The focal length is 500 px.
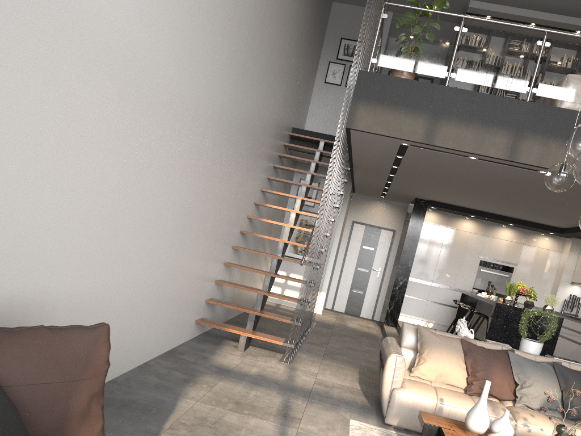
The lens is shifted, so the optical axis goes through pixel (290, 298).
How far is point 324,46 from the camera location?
9.66 meters

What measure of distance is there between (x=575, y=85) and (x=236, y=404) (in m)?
4.58

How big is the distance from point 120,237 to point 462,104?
3.72 meters

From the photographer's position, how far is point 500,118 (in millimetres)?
5063

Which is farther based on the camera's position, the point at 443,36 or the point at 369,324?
the point at 369,324

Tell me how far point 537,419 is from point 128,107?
3917 millimetres

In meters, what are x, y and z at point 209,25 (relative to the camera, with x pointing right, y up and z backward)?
(-0.67, 2.26, -4.10)

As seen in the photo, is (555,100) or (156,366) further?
(555,100)

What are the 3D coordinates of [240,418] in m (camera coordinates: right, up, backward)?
(-0.37, -0.89, -3.70)

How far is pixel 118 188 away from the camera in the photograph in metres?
3.28

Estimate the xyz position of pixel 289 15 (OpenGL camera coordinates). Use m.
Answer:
(-0.01, 3.76, -6.58)

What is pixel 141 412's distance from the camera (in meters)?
3.40

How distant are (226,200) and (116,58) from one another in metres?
2.88

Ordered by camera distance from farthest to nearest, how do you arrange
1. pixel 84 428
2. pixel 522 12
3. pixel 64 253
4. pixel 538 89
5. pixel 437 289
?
pixel 437 289, pixel 522 12, pixel 538 89, pixel 64 253, pixel 84 428

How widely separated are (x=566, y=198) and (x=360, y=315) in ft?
18.1

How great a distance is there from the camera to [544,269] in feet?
31.5

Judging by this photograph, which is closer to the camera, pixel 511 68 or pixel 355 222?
pixel 511 68

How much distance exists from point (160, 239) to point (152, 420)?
1563mm

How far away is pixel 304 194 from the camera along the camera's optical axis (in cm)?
754

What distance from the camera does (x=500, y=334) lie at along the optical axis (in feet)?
22.2

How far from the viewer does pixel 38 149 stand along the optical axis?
2430 mm

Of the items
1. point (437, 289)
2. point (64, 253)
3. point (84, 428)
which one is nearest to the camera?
point (84, 428)

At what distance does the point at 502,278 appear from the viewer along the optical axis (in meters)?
9.71
